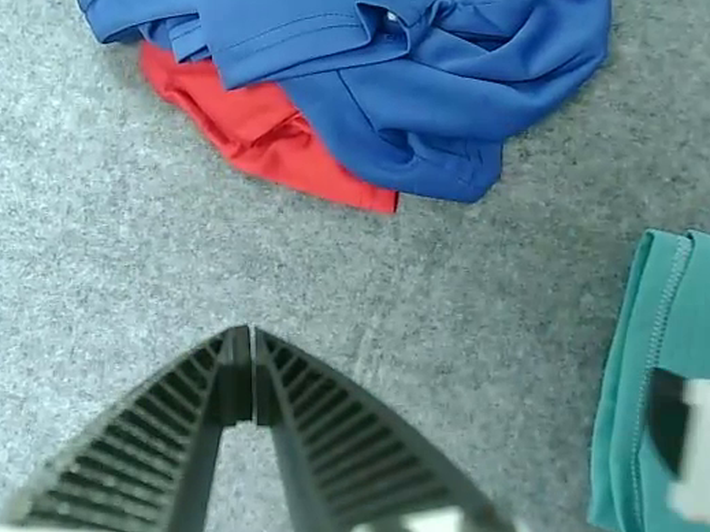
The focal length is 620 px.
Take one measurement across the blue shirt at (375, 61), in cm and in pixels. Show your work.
True size: about 22.6 cm
Edges: (142, 61), (602, 61)
Apparent size = 602 - 142 = 460 px
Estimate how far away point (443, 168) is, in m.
0.294
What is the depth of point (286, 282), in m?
0.311
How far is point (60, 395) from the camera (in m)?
0.313
